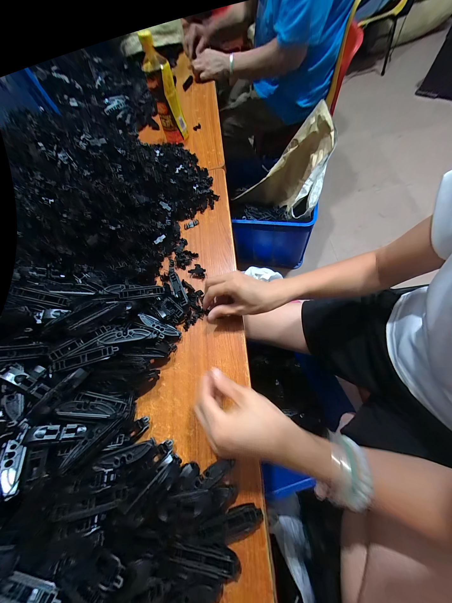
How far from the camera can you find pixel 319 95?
0.716 m

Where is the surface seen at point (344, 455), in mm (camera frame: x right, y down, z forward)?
(125, 162, 204)

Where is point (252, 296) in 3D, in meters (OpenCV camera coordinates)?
(0.038, -0.008, 0.285)

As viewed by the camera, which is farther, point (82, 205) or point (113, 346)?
point (82, 205)

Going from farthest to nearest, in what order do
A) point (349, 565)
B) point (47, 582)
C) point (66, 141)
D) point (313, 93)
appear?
point (313, 93) > point (66, 141) > point (349, 565) > point (47, 582)

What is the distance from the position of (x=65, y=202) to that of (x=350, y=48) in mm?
994

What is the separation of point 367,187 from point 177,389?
1466 mm

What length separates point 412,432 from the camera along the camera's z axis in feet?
1.011

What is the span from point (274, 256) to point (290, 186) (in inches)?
15.33

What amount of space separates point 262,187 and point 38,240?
92.7 cm

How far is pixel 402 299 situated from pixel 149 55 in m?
0.751

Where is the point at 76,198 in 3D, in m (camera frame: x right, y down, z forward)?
(-0.233, -0.161, 0.303)

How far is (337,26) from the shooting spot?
0.571 meters

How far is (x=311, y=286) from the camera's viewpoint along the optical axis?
0.310m

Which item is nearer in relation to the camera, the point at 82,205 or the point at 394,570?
the point at 394,570

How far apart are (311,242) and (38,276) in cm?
111.5

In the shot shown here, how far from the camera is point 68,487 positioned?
221mm

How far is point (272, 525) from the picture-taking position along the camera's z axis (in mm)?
490

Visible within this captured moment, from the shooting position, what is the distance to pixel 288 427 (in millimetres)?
187

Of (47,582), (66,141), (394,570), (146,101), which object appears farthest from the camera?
(146,101)

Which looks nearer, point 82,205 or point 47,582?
point 47,582

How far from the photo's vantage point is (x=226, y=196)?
1.521 ft

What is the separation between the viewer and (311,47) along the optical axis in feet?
1.923
